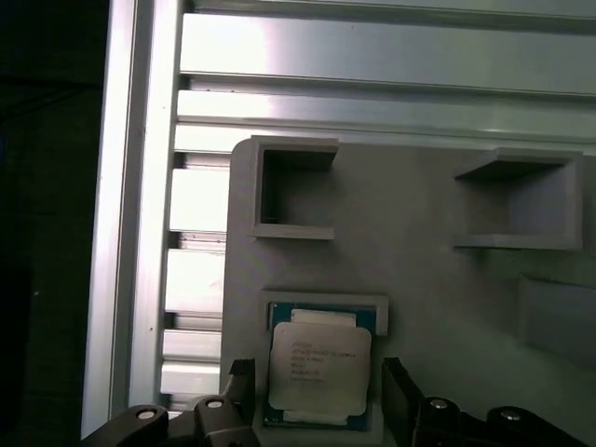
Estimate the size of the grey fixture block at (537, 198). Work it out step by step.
Actual span: about 4.8 cm
Opposite edges: (465, 198), (581, 198)
Apparent span = 581 - 465 = 116 px
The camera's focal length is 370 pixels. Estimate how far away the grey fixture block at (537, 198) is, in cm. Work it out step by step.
Distance from the camera = focal length * actual span / apparent span = 370 * 4.8 / 116 = 15.3 cm
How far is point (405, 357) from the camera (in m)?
0.175
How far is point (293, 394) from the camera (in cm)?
15.9
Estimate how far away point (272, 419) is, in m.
0.162
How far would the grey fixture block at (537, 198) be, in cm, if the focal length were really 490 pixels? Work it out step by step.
Distance from the camera = focal length * actual span / apparent span = 490 * 4.8 / 116 = 20.3 cm
